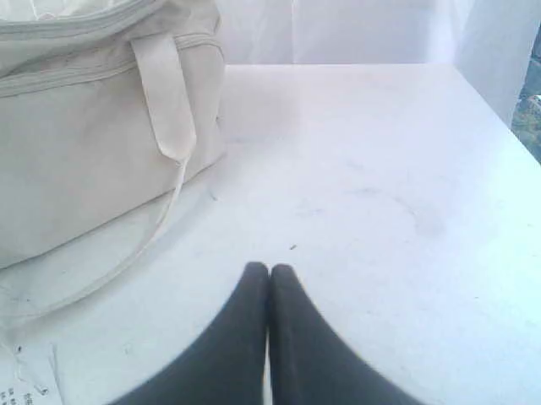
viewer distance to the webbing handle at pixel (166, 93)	0.355 m
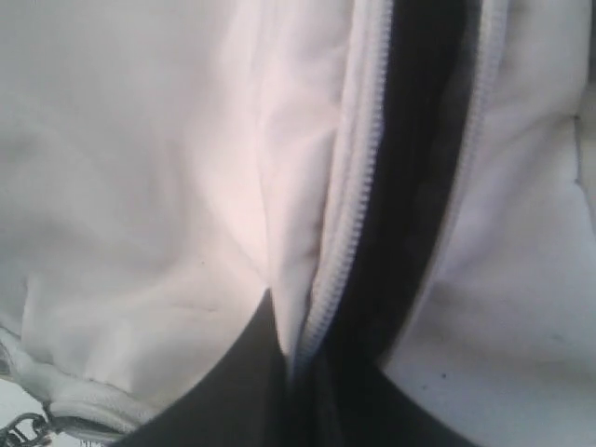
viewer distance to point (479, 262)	0.124 m
